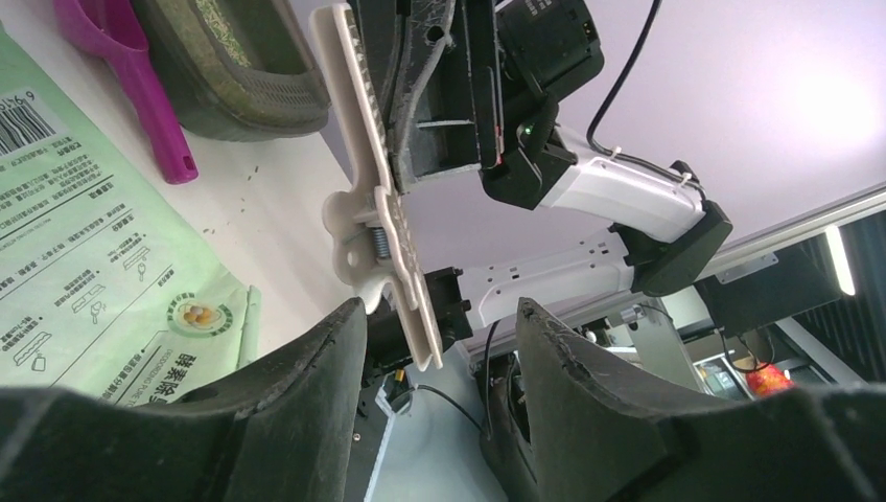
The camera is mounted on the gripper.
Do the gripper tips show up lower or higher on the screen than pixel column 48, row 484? higher
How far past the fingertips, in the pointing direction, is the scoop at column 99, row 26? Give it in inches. 12.0 in
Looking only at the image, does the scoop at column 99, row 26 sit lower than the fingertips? no
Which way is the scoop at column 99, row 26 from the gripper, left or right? left
